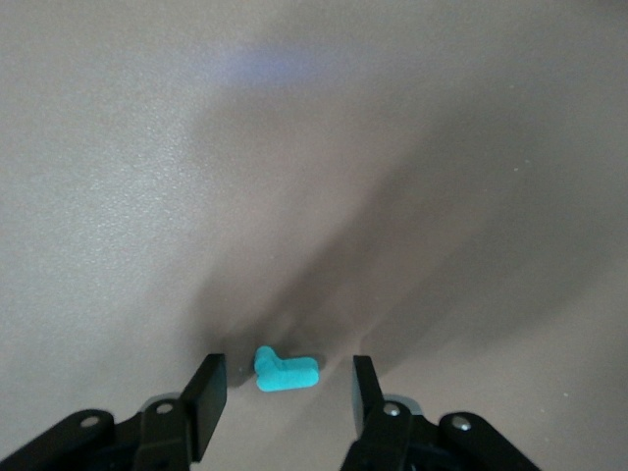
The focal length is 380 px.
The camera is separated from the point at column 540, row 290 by 0.16 metres.
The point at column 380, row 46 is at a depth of 0.13 metres.
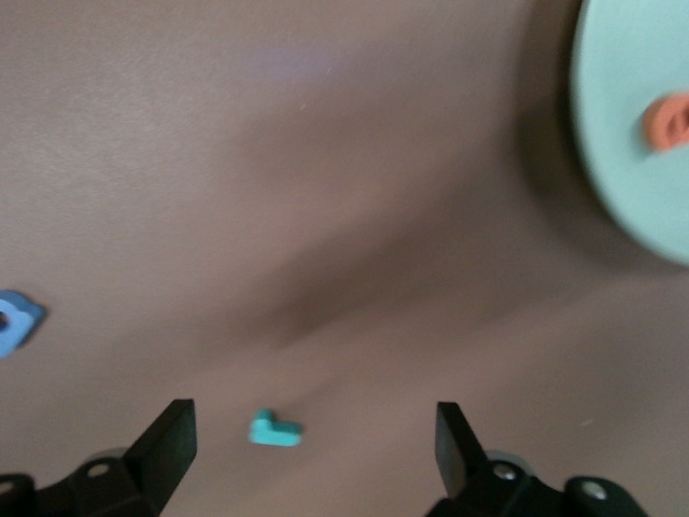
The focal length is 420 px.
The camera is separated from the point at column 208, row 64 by 0.17 metres.
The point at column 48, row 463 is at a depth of 0.22 metres.
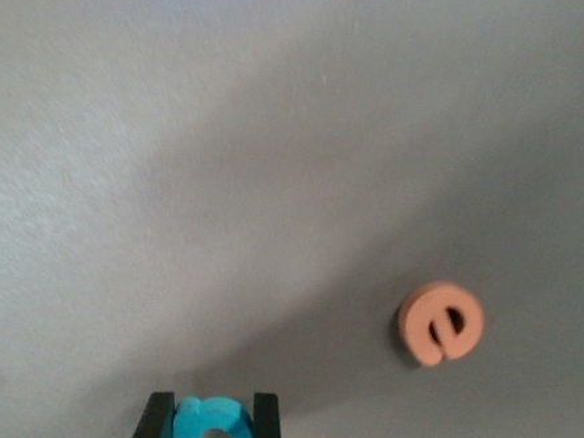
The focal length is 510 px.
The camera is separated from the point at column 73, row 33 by 0.16 metres.
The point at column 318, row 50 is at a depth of 0.16 metres.
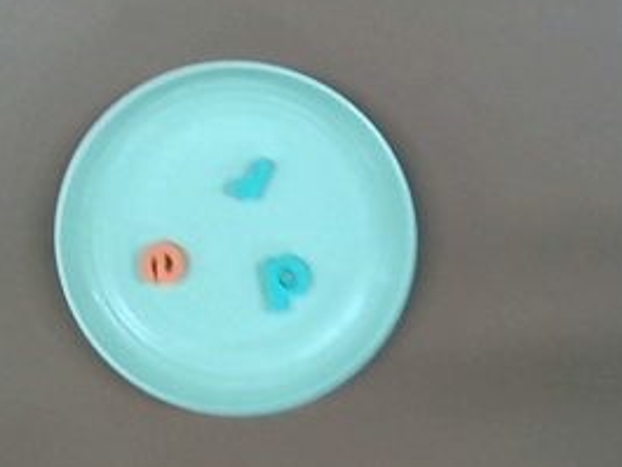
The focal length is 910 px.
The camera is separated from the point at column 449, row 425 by 0.55 metres.
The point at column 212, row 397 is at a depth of 0.53 metres.
